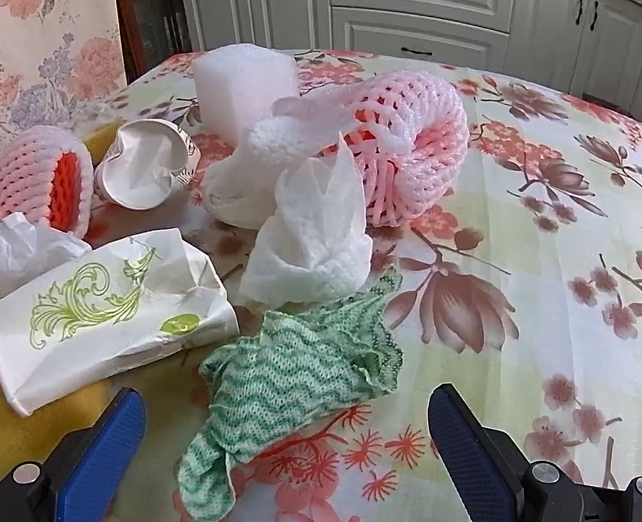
Measured from the camera, the surface at (0, 465) is 3.7 inches away.
Of the two, the surface at (116, 197) and the surface at (448, 25), the farther is the surface at (448, 25).
The surface at (194, 499) sits 3.8 inches from the camera.
